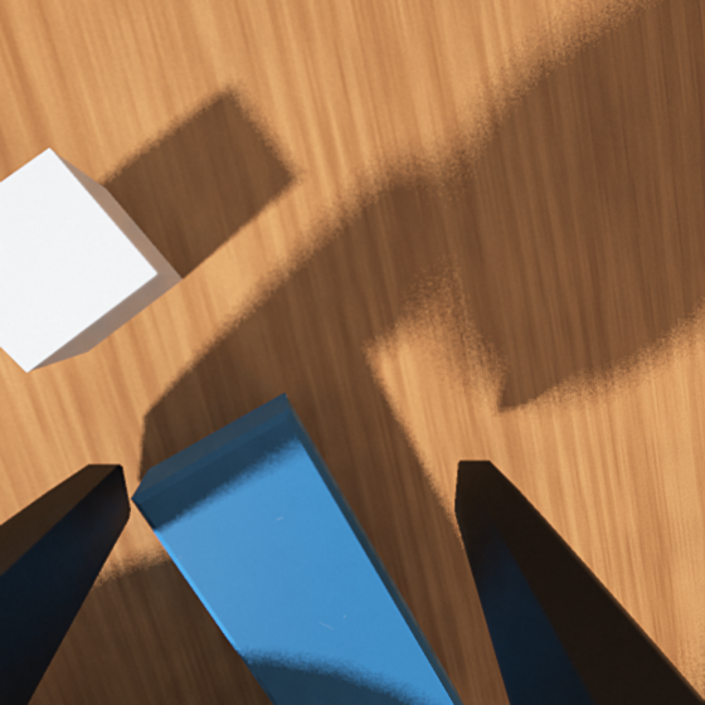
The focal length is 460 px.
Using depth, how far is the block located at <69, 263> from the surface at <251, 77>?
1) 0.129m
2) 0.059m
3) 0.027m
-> 2
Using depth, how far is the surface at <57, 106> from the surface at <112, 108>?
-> 0.011m.
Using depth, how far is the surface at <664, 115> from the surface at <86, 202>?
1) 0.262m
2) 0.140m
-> 2
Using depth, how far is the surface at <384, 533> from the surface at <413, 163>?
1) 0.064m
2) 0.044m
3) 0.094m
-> 3
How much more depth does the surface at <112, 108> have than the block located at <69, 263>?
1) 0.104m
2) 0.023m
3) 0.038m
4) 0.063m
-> 2
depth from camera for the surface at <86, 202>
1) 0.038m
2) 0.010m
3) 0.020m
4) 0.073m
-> 4
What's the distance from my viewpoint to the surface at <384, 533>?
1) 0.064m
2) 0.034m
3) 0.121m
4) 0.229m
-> 3
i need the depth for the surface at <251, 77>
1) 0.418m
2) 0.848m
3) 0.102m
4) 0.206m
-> 3
